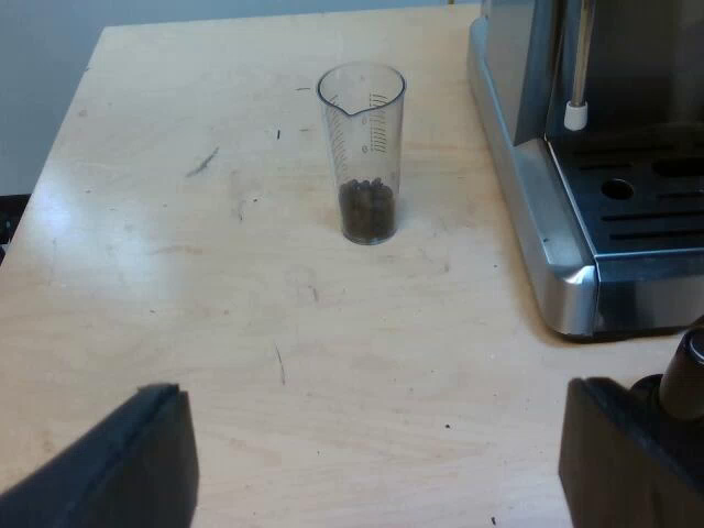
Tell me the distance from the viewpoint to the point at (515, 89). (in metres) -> Approximately 0.428 metres
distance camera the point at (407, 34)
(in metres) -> Approximately 0.645 metres
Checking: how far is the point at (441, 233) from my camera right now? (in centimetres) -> Approximately 45.9 centimetres
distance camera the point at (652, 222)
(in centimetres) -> Approximately 37.7 centimetres
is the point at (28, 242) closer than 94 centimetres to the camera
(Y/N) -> Y
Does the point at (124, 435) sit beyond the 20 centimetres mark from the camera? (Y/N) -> N
